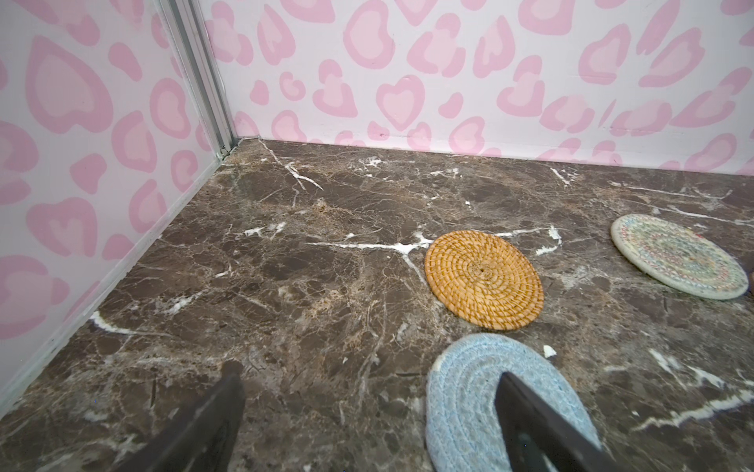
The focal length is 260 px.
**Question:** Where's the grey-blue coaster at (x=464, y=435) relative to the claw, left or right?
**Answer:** Right

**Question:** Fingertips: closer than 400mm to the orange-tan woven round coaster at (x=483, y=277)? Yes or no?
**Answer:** Yes

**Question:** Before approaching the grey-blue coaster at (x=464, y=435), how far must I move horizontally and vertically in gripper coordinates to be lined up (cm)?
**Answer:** 6.2cm right / 8.8cm down

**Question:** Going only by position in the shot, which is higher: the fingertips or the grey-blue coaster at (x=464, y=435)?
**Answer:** The fingertips

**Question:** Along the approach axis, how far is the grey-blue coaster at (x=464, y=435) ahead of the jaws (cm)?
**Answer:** Approx. 3.2cm

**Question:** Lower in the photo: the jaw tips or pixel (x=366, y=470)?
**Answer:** Pixel (x=366, y=470)

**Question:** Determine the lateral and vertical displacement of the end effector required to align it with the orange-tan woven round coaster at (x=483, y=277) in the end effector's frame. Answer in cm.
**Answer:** 11.0cm right / 5.4cm down

